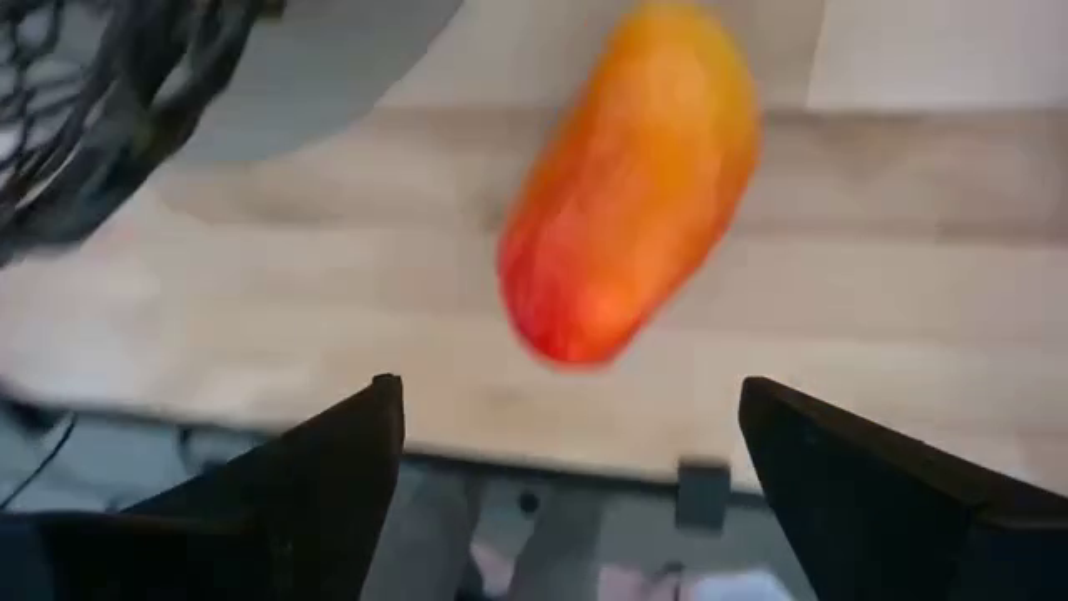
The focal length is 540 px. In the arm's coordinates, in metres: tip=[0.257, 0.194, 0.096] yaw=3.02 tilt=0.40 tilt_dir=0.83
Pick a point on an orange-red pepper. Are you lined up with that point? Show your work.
Orange-red pepper: pixel (626, 184)
Going straight down, the gripper lands at: (613, 264)
Gap right in the image ≈ 0.000 m
Gap up in the image ≈ 0.021 m
Image right, in the arm's axes = (cos(yaw), sin(yaw)) = (cos(3.02), sin(3.02)) = (-0.993, 0.121)
Image up, in the arm's axes = (-sin(yaw), cos(yaw)) = (-0.121, -0.993)
Move = gap right × image right + gap up × image up = 0.000 × (-0.993, 0.121) + 0.021 × (-0.121, -0.993) = (-0.003, -0.021) m
New position = tip + move = (0.257, 0.194) + (-0.003, -0.021) = (0.254, 0.173) m
Distance to move = √((-0.003)² + (-0.021)²) = 0.021 m
Lined up (within 0.02 m)? 0.021 ≥ 0.02, so no
